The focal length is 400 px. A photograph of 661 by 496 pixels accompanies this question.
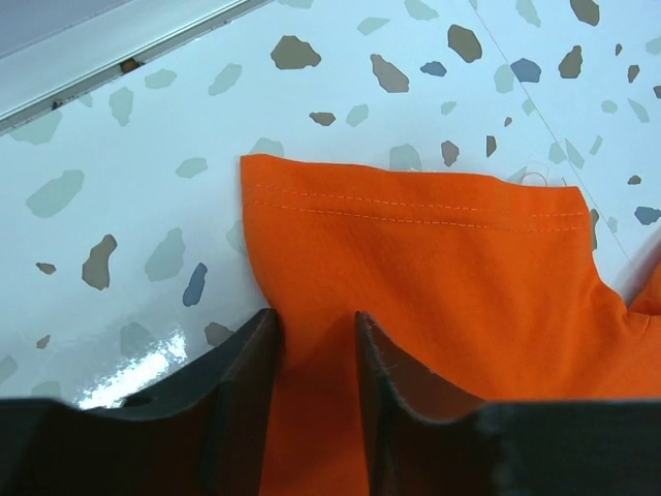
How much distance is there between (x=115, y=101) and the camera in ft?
0.486

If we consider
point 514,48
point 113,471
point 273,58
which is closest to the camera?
point 113,471

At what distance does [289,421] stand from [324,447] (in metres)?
0.017

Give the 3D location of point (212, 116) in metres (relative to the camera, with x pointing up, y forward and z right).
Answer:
(0.052, 0.155, -0.048)

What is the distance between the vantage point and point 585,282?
175 mm

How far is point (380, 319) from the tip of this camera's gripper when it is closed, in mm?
25

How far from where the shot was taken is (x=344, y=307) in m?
0.150

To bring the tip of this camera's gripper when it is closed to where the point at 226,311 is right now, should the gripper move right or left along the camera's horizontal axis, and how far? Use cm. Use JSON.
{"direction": "left", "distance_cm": 3.3}

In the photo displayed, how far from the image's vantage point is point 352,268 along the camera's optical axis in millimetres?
152

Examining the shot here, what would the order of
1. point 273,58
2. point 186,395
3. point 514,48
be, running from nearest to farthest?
point 186,395
point 273,58
point 514,48

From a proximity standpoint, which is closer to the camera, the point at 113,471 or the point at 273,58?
the point at 113,471

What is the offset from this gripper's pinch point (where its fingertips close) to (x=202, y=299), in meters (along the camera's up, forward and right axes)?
(0.007, 0.000, -0.041)

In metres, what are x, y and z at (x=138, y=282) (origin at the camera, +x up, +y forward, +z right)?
(-0.011, 0.145, -0.072)

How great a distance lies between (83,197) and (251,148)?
0.063m

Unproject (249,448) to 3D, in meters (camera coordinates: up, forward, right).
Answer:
(-0.050, 0.101, -0.022)

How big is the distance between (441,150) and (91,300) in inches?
5.86

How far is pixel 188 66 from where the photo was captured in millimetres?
154

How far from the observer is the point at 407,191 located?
15.6cm

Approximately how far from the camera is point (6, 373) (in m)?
0.134

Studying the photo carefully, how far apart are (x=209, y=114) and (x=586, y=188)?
17.1 cm

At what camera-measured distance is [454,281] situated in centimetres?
15.7

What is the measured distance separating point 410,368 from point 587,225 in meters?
0.128

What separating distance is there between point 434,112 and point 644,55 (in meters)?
0.122

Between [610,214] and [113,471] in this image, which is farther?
[610,214]

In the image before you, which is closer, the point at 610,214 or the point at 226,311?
the point at 226,311

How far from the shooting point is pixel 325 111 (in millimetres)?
164

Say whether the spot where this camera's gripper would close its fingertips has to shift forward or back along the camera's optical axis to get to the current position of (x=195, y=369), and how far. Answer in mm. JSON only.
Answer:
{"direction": "back", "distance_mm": 59}
